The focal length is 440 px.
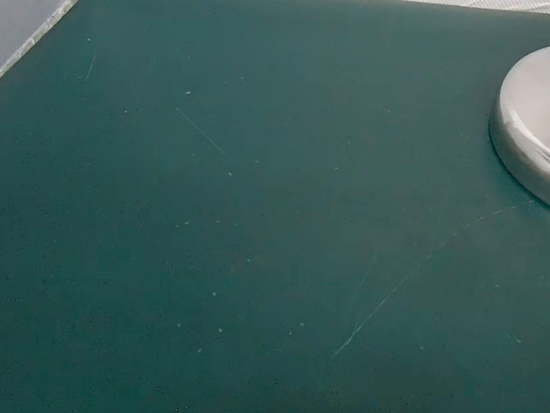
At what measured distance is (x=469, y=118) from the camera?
26.8 centimetres

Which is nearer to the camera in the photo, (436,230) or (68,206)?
(436,230)

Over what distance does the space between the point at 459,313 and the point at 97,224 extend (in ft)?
0.604

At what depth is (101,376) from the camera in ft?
0.648

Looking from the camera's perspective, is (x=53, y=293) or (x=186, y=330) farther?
(x=53, y=293)

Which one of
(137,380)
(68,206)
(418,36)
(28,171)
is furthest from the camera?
(418,36)

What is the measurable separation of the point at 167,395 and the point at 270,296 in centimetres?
5.4

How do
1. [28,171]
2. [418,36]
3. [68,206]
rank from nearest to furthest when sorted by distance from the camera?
[68,206]
[28,171]
[418,36]

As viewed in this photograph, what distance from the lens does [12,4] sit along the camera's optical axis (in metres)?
0.420

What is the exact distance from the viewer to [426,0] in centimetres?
38.5

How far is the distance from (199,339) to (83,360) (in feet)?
0.147

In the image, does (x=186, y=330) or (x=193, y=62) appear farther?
(x=193, y=62)

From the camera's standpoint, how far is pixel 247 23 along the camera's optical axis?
37.9 cm

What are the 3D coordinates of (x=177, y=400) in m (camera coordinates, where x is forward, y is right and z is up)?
(0.183, -0.036, -0.071)

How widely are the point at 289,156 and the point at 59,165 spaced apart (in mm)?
125

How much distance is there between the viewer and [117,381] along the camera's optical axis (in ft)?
0.639

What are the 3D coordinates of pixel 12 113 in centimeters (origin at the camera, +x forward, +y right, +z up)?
(33.1, -14.9, 5.0)

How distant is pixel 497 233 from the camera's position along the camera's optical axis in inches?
8.09

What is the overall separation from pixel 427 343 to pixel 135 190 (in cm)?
17.3

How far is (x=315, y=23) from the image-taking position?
0.370 meters

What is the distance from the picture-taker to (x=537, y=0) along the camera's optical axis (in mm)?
351

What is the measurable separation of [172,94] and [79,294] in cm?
14.4

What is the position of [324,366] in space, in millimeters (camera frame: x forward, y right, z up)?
(179, 21, -62)
